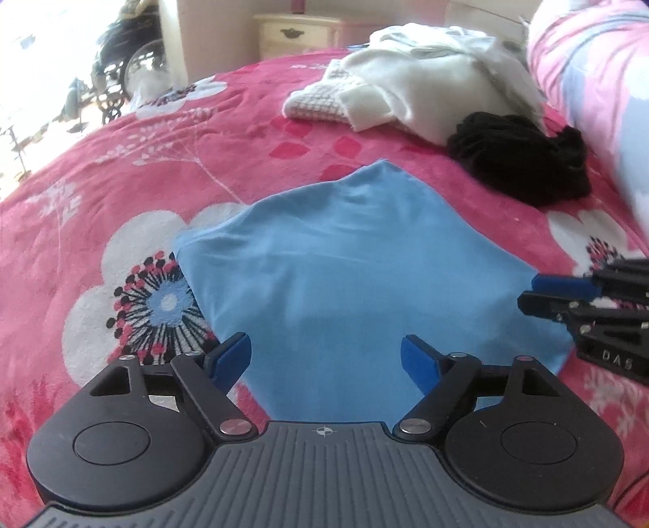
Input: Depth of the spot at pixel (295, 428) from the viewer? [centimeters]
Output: About 6.2 centimeters.
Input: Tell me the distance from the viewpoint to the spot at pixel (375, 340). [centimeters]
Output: About 19.8 centimeters.
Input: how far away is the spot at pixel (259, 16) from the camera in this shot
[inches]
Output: About 42.7 inches.
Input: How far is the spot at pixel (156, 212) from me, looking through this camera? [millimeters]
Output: About 288 millimeters.
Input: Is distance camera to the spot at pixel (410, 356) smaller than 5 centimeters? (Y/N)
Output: N.
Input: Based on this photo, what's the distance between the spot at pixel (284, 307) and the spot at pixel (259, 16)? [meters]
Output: About 1.564 meters.
